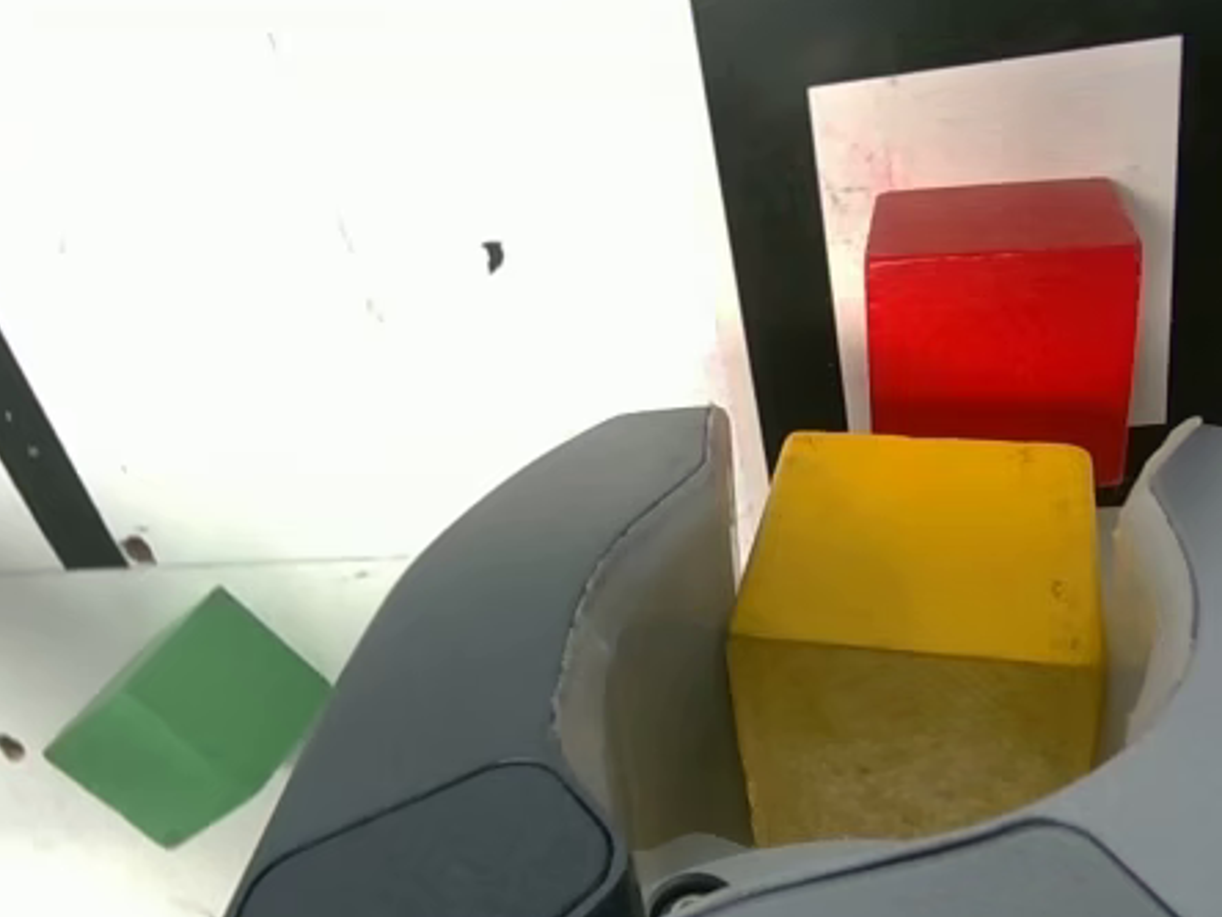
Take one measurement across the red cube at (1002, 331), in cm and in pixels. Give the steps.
Physical span ≈ 4.0 cm
Edge pixels: (865, 331), (1138, 331)
Span in the image = 1138 − 865 = 273 px
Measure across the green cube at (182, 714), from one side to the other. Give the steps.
Physical span ≈ 4.0 cm
Edge pixels: (132, 664), (257, 788)
Span in the image = √((257 − 132)² + (788 − 664)²) = 176 px
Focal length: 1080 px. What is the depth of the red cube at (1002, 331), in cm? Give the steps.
Distance from the camera = focal length × physical span / span in the image = 1080 × 4.0 / 273 = 15.8 cm
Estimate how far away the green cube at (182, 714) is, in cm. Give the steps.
Distance from the camera = focal length × physical span / span in the image = 1080 × 4.0 / 176 = 24.5 cm
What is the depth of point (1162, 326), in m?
0.198
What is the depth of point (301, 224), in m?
0.216
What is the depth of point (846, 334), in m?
0.209
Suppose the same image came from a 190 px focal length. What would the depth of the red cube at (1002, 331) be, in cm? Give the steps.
Distance from the camera = focal length × physical span / span in the image = 190 × 4.0 / 273 = 2.8 cm
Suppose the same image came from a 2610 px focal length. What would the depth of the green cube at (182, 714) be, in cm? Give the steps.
Distance from the camera = focal length × physical span / span in the image = 2610 × 4.0 / 176 = 59.3 cm
